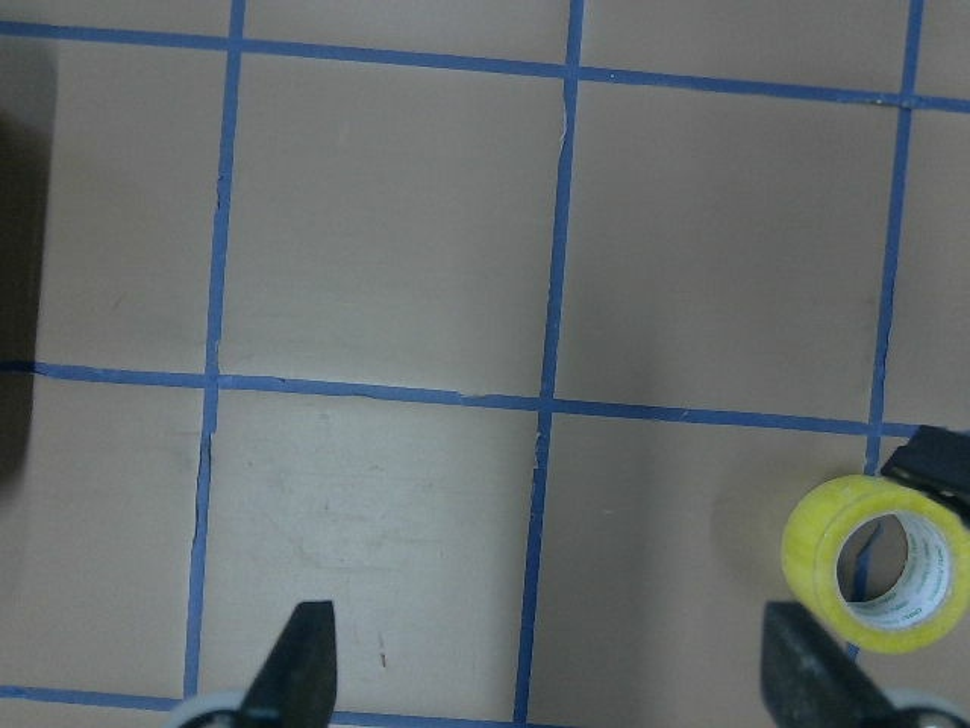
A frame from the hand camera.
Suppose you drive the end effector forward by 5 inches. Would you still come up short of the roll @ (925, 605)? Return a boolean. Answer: True
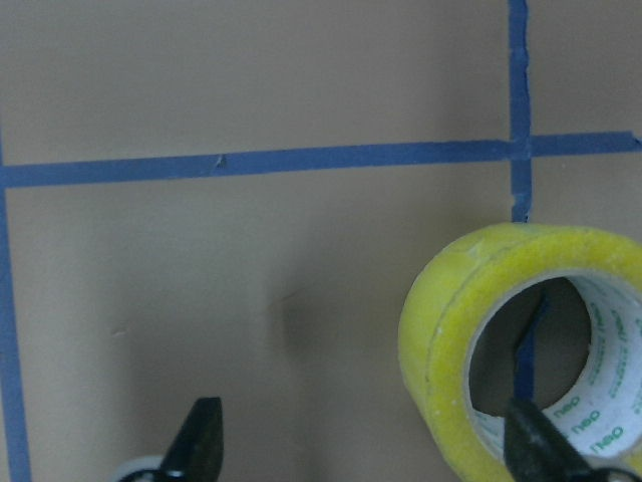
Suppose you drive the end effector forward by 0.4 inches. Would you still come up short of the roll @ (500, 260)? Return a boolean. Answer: True
